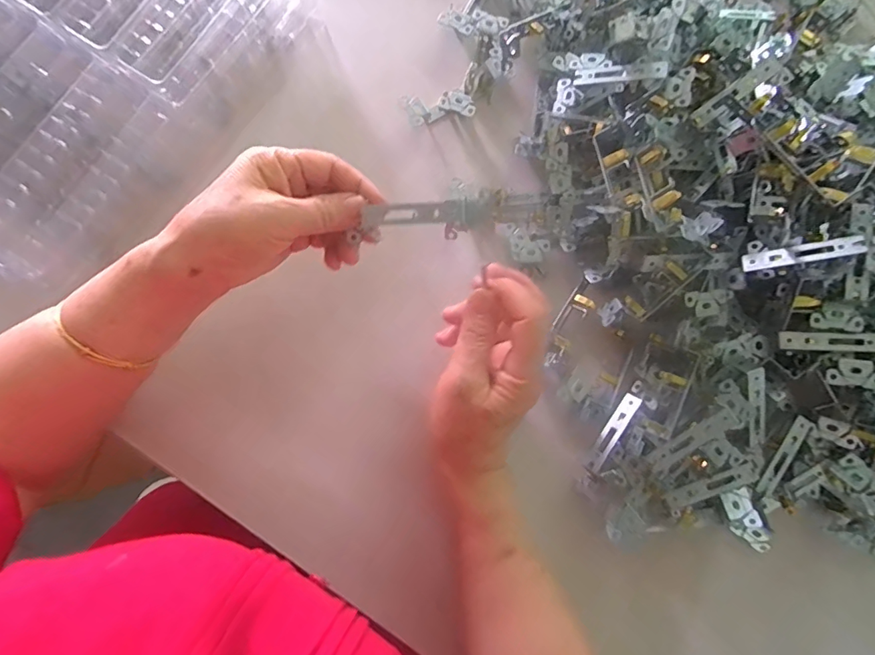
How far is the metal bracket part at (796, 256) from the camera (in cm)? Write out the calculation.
Edges: (741, 264), (866, 243)
Actual size: about 8.8 cm
Size in pixels = sqrt((866 - 741)^2 + (264 - 243)^2) = 127 px
Focal length: about 460 px
Distance from the camera = focal length * actual size / size in pixels = 460 * 8.8 / 127 = 31.9 cm
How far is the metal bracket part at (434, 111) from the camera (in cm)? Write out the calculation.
Edges: (406, 113), (474, 102)
Actual size: about 6.2 cm
Size in pixels = sqrt((474 - 406)^2 + (113 - 102)^2) = 69 px
Distance from the camera = focal length * actual size / size in pixels = 460 * 6.2 / 69 = 41.3 cm
